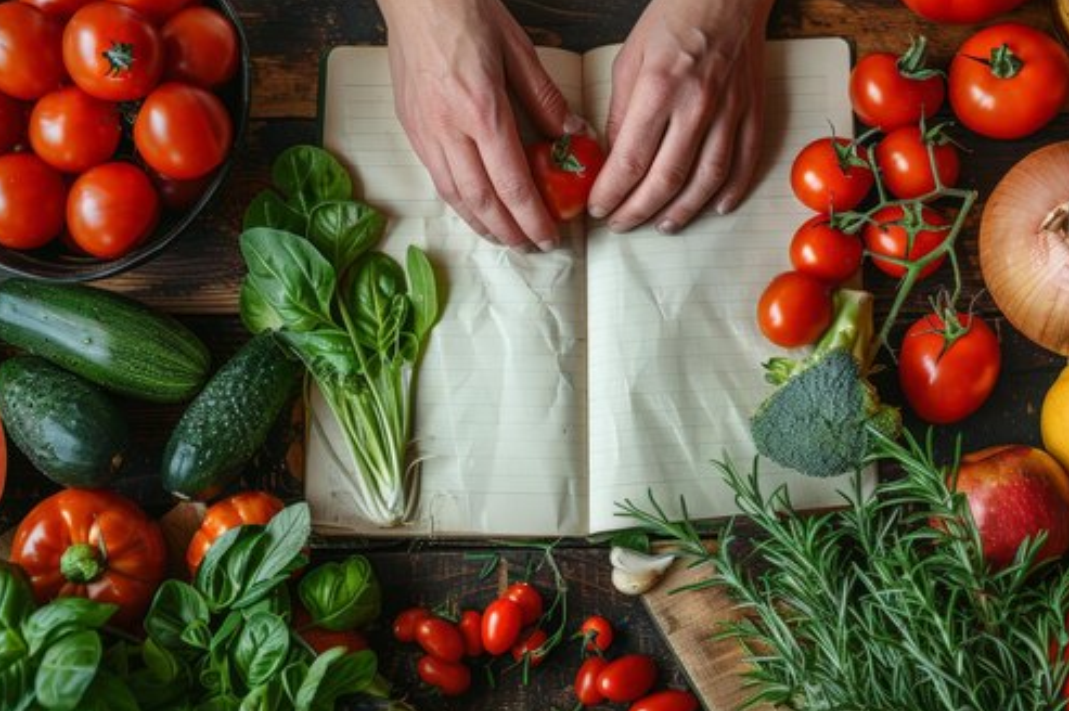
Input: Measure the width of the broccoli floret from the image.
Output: 0.070 m
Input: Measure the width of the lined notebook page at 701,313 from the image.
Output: 0.177 m
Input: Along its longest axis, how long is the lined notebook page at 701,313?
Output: 0.271 m
